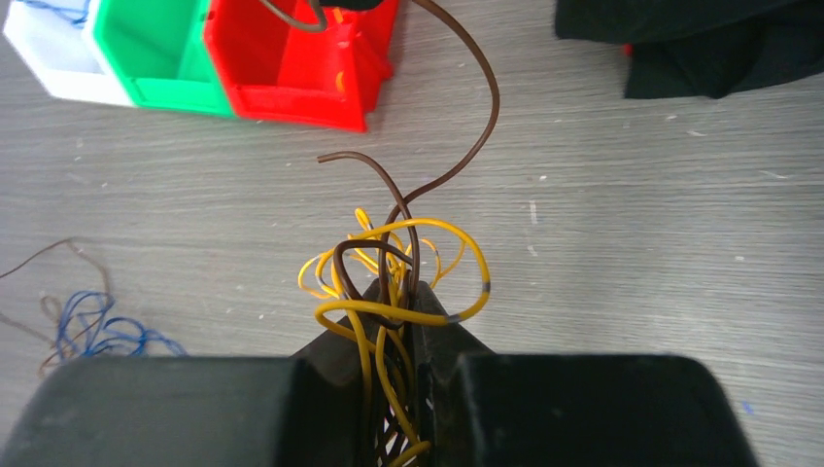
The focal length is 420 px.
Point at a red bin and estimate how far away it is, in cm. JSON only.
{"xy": [301, 77], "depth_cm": 36.3}
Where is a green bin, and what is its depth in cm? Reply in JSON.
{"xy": [147, 29], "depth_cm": 37.5}
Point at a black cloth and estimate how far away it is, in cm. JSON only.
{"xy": [716, 48], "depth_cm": 23.6}
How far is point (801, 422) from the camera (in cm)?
23.3
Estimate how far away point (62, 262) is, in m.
0.44
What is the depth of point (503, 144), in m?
0.30
